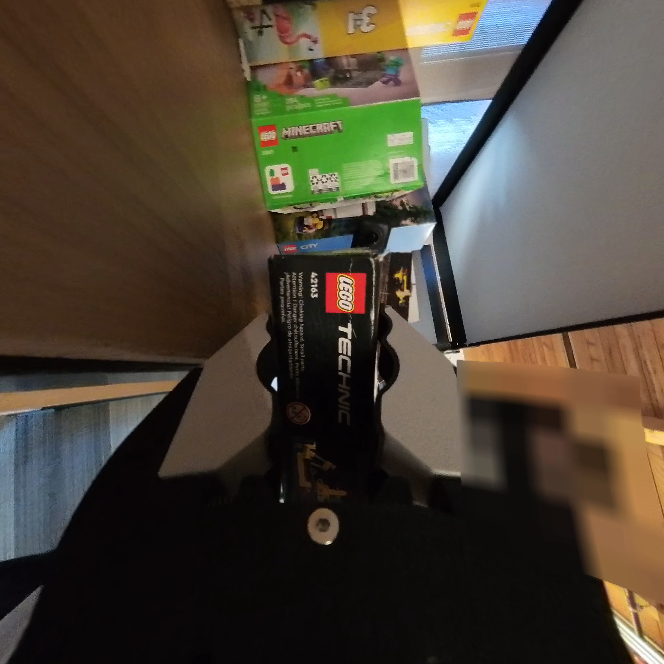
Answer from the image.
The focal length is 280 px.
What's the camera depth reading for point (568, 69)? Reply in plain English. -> Approximately 55.3 centimeters.
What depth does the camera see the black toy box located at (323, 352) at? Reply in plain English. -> About 11.2 centimeters.
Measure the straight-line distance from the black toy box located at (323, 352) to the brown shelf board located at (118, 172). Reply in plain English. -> About 8.2 centimeters apart.
